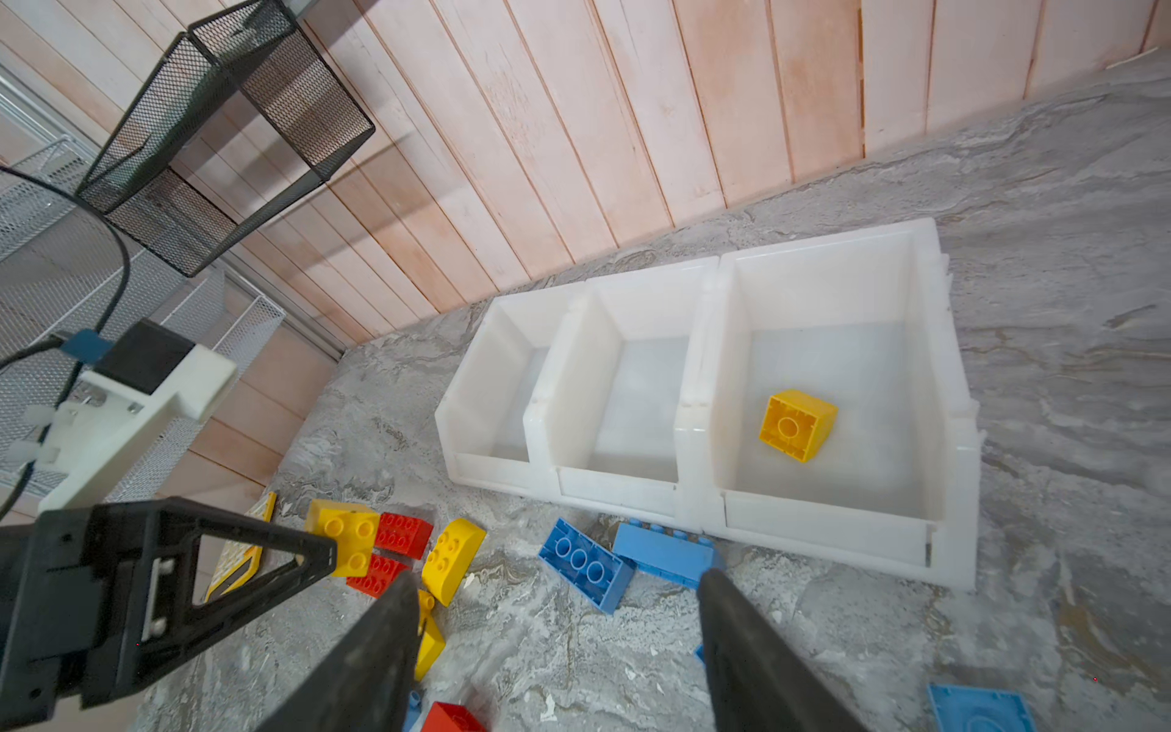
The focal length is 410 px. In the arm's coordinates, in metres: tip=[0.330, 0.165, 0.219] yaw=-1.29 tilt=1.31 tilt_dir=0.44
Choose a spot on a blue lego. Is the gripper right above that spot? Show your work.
Blue lego: at (571, 552)
Where the gripper would land: (750, 710)
Error right in the image ~ -0.092 m
Error up in the image ~ 0.088 m
Image right, in the arm's axes = (cos(yaw), sin(yaw)) = (cos(-1.29), sin(-1.29)) = (0.277, -0.961)
Image up, in the arm's axes = (-sin(yaw), cos(yaw)) = (0.961, 0.277)
Move = error right * image right + error up * image up = -0.092 * (0.277, -0.961) + 0.088 * (0.961, 0.277) = (0.059, 0.113) m
New position = tip + move = (0.330, 0.165) + (0.059, 0.113) = (0.389, 0.278) m
Distance to move = sqrt(0.059**2 + 0.113**2) = 0.127 m
Lined up (within 0.02 m)? 0.127 >= 0.02, so no
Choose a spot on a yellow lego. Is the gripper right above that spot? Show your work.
Yellow lego: at (799, 418)
Where the gripper would land: (750, 710)
Error right in the image ~ 0.081 m
Error up in the image ~ 0.130 m
Image right, in the arm's axes = (cos(yaw), sin(yaw)) = (cos(-1.29), sin(-1.29)) = (0.277, -0.961)
Image up, in the arm's axes = (-sin(yaw), cos(yaw)) = (0.961, 0.277)
Move = error right * image right + error up * image up = 0.081 * (0.277, -0.961) + 0.130 * (0.961, 0.277) = (0.147, -0.042) m
New position = tip + move = (0.330, 0.165) + (0.147, -0.042) = (0.477, 0.123) m
Distance to move = sqrt(0.147**2 + (-0.042)**2) = 0.153 m
Lined up (within 0.02 m)? 0.153 >= 0.02, so no
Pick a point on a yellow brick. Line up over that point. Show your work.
Yellow brick: at (347, 522)
Where the gripper would land: (750, 710)
Error right in the image ~ -0.156 m
Error up in the image ~ 0.071 m
Image right, in the arm's axes = (cos(yaw), sin(yaw)) = (cos(-1.29), sin(-1.29)) = (0.277, -0.961)
Image up, in the arm's axes = (-sin(yaw), cos(yaw)) = (0.961, 0.277)
Move = error right * image right + error up * image up = -0.156 * (0.277, -0.961) + 0.071 * (0.961, 0.277) = (0.025, 0.170) m
New position = tip + move = (0.330, 0.165) + (0.025, 0.170) = (0.355, 0.335) m
Distance to move = sqrt(0.025**2 + 0.170**2) = 0.172 m
Lined up before moving (within 0.02 m)? 0.172 >= 0.02, so no
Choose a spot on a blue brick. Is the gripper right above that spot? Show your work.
Blue brick: at (970, 707)
Where the gripper would land: (750, 710)
Error right in the image ~ 0.092 m
Error up in the image ~ -0.006 m
Image right, in the arm's axes = (cos(yaw), sin(yaw)) = (cos(-1.29), sin(-1.29)) = (0.277, -0.961)
Image up, in the arm's axes = (-sin(yaw), cos(yaw)) = (0.961, 0.277)
Move = error right * image right + error up * image up = 0.092 * (0.277, -0.961) + (-0.006) * (0.961, 0.277) = (0.020, -0.090) m
New position = tip + move = (0.330, 0.165) + (0.020, -0.090) = (0.350, 0.075) m
Distance to move = sqrt(0.020**2 + (-0.090)**2) = 0.092 m
Lined up (within 0.02 m)? 0.092 >= 0.02, so no
